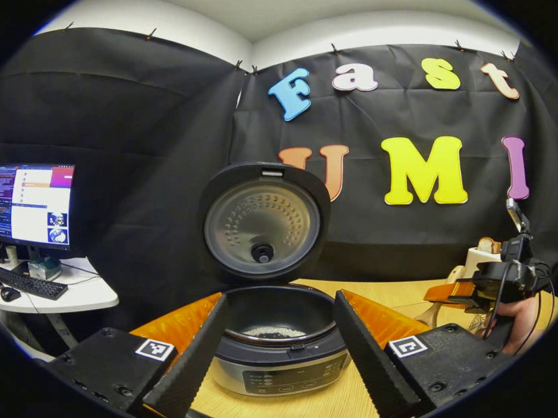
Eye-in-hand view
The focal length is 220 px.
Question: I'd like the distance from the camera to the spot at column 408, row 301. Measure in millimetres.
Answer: The camera is 497 mm from the spot at column 408, row 301.

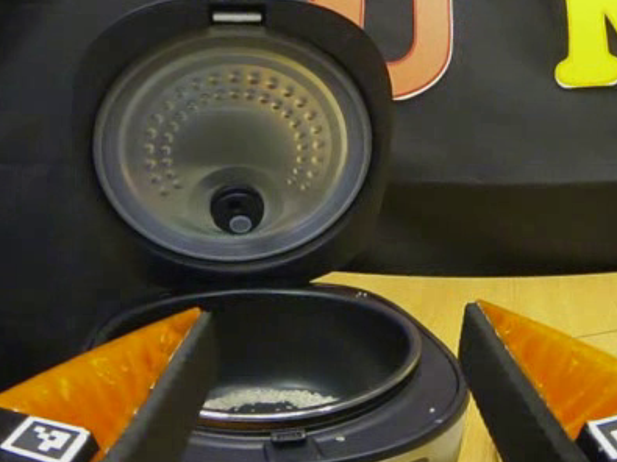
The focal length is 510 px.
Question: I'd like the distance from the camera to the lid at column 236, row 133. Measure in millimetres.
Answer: The camera is 323 mm from the lid at column 236, row 133.

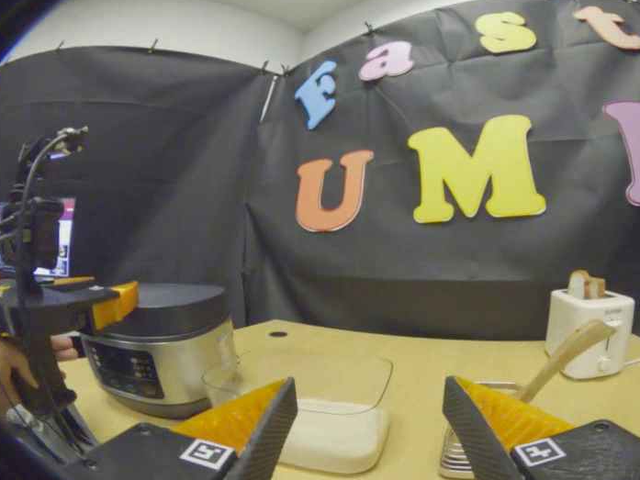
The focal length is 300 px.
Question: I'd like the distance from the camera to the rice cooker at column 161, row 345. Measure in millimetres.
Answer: The camera is 322 mm from the rice cooker at column 161, row 345.

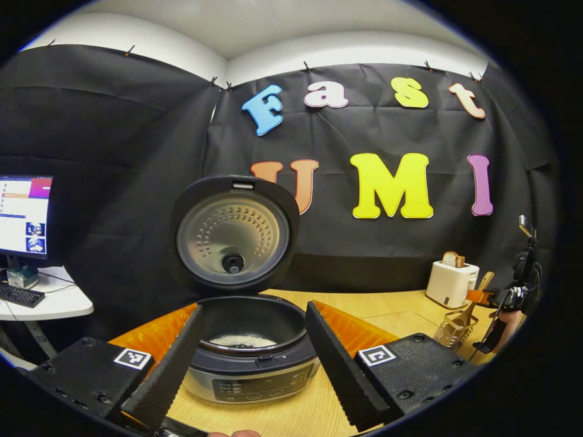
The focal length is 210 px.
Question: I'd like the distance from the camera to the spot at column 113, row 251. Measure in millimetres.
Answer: The camera is 612 mm from the spot at column 113, row 251.

